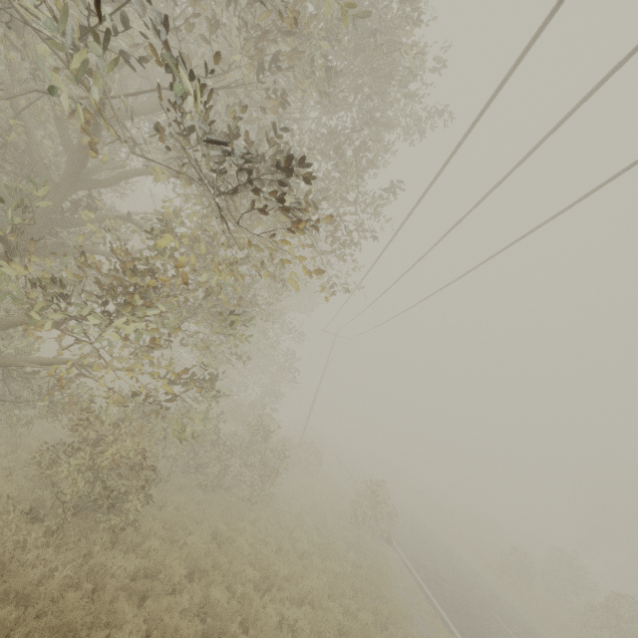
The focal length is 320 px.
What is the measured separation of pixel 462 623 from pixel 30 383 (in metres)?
17.3

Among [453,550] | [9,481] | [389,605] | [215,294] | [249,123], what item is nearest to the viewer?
[215,294]

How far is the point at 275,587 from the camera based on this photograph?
370 inches

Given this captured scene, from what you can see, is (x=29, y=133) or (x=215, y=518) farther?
(x=215, y=518)

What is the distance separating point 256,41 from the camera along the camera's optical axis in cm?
474

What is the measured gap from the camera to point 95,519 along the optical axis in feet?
25.7

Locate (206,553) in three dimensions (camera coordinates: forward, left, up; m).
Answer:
(8.97, 3.15, -6.60)

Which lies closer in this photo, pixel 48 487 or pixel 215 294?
pixel 215 294

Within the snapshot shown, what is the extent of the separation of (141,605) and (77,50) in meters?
9.88

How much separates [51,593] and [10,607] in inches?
28.5

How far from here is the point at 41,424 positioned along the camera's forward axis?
40.1 ft

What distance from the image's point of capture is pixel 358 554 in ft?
48.6

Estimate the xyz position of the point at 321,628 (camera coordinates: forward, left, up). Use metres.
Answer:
(8.29, -0.06, -8.04)

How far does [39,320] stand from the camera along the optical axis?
430 cm

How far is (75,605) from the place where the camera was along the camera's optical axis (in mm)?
5504

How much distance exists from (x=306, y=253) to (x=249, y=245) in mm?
18541

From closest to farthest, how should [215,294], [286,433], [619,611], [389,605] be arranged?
[215,294] → [389,605] → [619,611] → [286,433]

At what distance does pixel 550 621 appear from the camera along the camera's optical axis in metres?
18.2

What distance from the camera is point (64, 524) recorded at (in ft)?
25.0

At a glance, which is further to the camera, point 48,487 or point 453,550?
point 453,550

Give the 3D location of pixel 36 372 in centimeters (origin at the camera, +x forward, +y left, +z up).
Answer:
(759, 672, -127)

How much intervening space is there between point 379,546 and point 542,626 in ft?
35.0

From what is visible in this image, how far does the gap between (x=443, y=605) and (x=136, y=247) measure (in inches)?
957
